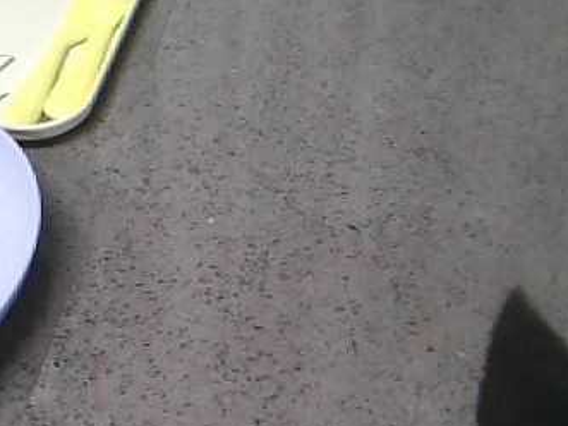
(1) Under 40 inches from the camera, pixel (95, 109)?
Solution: Yes
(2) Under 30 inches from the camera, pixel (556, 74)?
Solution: Yes
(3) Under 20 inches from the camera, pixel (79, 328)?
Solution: Yes
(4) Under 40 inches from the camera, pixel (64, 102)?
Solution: Yes
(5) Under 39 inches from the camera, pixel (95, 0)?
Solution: Yes
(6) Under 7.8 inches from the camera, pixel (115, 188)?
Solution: No
